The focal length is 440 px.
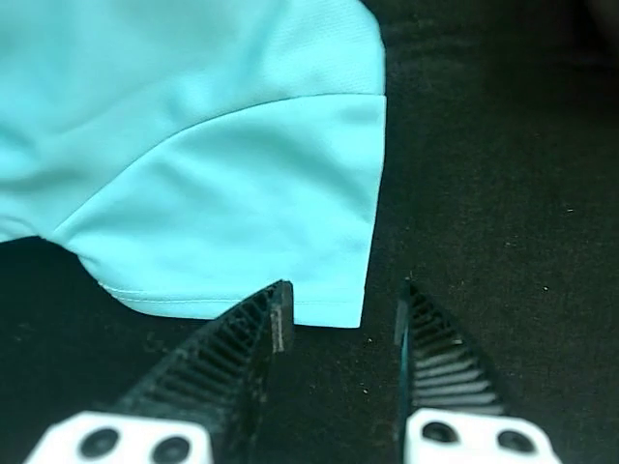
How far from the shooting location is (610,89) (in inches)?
6.98

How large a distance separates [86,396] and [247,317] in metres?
0.147

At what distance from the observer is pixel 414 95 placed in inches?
7.05

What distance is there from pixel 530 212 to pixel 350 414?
4.87 inches

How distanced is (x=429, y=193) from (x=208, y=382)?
130 mm

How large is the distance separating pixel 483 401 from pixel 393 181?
0.116 m

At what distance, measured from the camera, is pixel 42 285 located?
0.201 m

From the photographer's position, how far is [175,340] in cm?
20.4

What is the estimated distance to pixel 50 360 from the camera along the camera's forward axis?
0.685 ft

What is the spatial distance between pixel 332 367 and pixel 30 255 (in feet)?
0.479

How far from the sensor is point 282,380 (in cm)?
20.8

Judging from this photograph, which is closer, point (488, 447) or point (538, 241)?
point (488, 447)

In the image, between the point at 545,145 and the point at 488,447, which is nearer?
the point at 488,447

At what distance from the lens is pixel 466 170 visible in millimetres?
185

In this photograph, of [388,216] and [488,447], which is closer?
[488,447]

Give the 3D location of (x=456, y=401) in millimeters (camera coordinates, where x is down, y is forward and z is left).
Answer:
(34, 84, -29)

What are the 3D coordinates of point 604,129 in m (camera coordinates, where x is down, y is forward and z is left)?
(-0.040, 0.181, -0.123)

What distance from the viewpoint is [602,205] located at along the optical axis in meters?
0.188

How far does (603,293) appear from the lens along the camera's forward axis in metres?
0.197

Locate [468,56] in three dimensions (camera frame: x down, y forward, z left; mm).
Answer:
(-67, 175, -65)

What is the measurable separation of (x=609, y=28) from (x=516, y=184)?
0.065 meters
